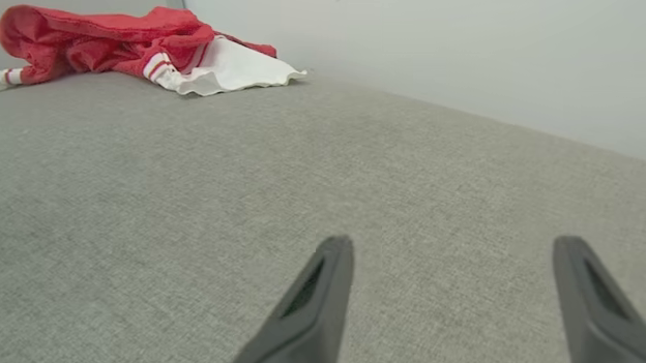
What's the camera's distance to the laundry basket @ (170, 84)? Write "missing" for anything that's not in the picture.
missing
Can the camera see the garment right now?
yes
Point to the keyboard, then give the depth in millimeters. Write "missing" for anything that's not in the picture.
missing
